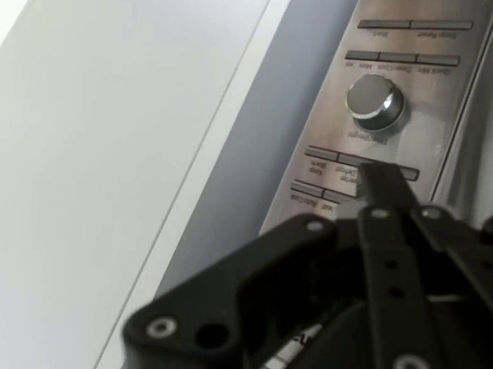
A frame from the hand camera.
width across the round silver knob ... 3cm
